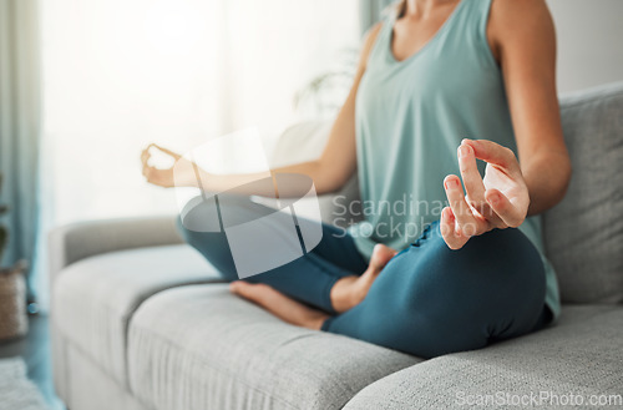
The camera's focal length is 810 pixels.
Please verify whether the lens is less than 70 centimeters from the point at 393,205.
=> No.
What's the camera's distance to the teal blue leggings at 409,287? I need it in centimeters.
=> Close to 120.4 centimeters.
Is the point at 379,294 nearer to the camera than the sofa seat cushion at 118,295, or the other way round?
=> Looks like the point at 379,294.
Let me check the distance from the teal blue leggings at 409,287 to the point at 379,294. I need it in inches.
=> ~3.6 inches
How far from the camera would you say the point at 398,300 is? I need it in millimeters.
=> Maybe 1233 millimeters.
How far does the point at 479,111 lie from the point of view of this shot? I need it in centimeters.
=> 138.4 centimeters, roughly.
